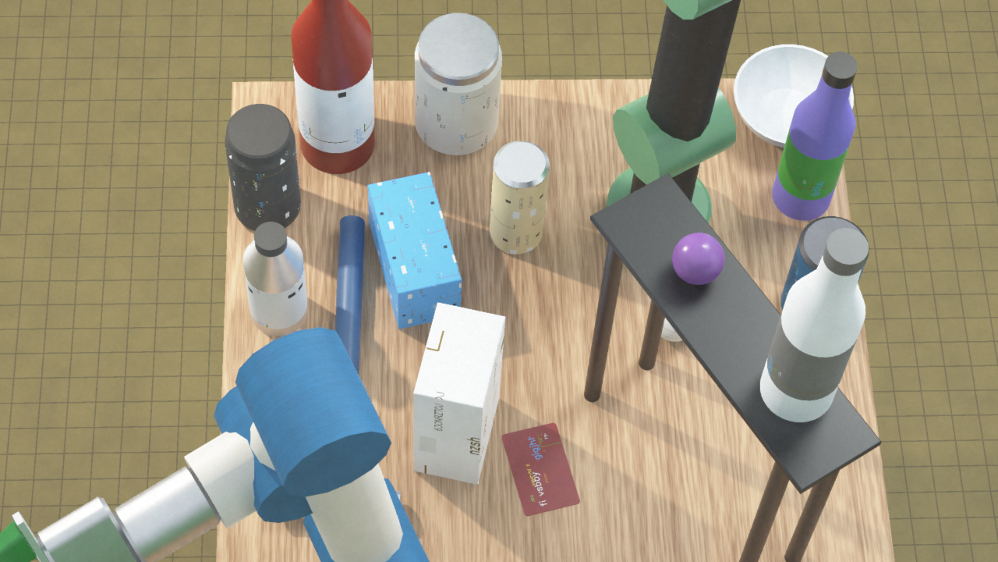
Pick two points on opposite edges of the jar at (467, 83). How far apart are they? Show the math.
Actual size: about 8.3 cm
Edges: (415, 83), (500, 83)
Size in the image = 500 - 415 = 85 px
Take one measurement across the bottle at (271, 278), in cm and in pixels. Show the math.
Actual size: about 5.4 cm
Edges: (246, 282), (304, 275)
Size in the image = sqrt((304 - 246)^2 + (282 - 275)^2) = 58 px
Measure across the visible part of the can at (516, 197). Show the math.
Actual size: about 5.1 cm
Edges: (492, 195), (545, 200)
Size in the image = sqrt((545 - 492)^2 + (200 - 195)^2) = 53 px
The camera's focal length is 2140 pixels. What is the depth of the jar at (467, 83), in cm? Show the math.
Depth = focal length * actual size / size in the image = 2140 * 8.3 / 85 = 209.0 cm
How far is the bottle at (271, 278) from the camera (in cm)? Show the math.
Depth = focal length * actual size / size in the image = 2140 * 5.4 / 58 = 199.2 cm
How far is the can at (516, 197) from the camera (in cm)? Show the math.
Depth = focal length * actual size / size in the image = 2140 * 5.1 / 53 = 205.9 cm
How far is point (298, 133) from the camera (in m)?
2.187
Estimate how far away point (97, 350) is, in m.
2.928
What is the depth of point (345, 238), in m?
2.102
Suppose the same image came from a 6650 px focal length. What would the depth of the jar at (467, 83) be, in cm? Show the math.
Depth = focal length * actual size / size in the image = 6650 * 8.3 / 85 = 649.4 cm
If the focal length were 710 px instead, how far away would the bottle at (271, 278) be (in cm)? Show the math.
Depth = focal length * actual size / size in the image = 710 * 5.4 / 58 = 66.1 cm
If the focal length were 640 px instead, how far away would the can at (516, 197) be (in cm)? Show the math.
Depth = focal length * actual size / size in the image = 640 * 5.1 / 53 = 61.6 cm
